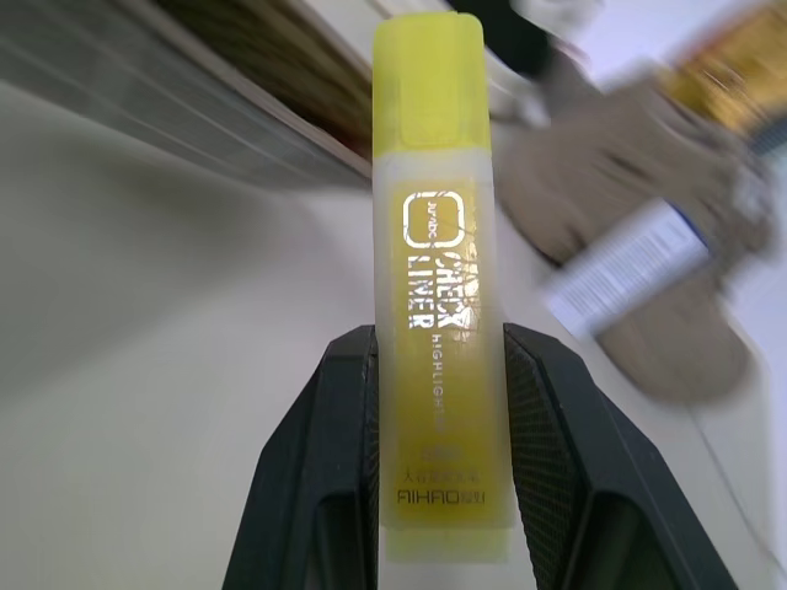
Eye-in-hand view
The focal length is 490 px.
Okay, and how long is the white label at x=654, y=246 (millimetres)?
106 mm

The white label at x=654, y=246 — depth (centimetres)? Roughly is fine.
33 cm

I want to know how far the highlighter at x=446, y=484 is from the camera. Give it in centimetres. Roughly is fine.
8 cm

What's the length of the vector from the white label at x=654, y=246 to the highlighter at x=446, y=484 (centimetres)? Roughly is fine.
31 cm

